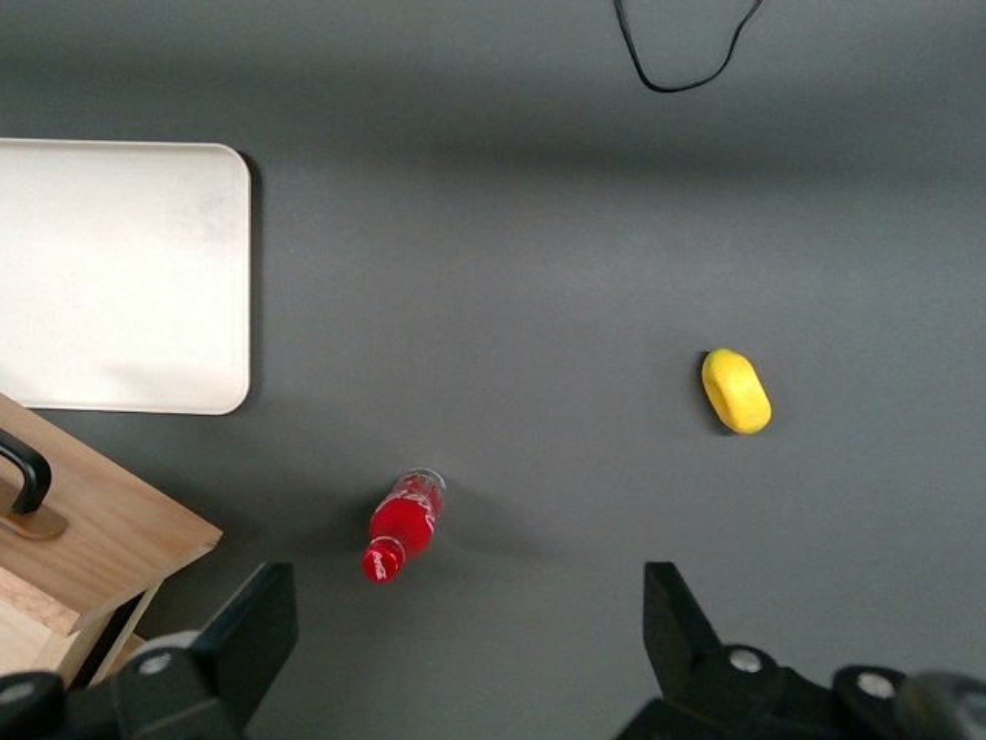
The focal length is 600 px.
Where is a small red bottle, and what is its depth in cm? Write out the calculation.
Position in the image: (402, 523)
Edges: (378, 509), (427, 541)
Size in the image = sqrt((427 - 378)^2 + (541 - 509)^2) = 59 px
True size: about 4.9 cm
Depth = focal length * true size / size in the image = 600 * 4.9 / 59 = 49.8 cm
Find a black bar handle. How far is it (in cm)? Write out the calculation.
Position in the image: (28, 461)
Edges: (21, 441), (35, 510)
Size in the image = sqrt((35 - 21)^2 + (510 - 441)^2) = 70 px
True size: about 4.1 cm
Depth = focal length * true size / size in the image = 600 * 4.1 / 70 = 35.1 cm
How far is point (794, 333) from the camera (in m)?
0.597
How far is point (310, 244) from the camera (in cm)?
59.7
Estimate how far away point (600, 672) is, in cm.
62.5
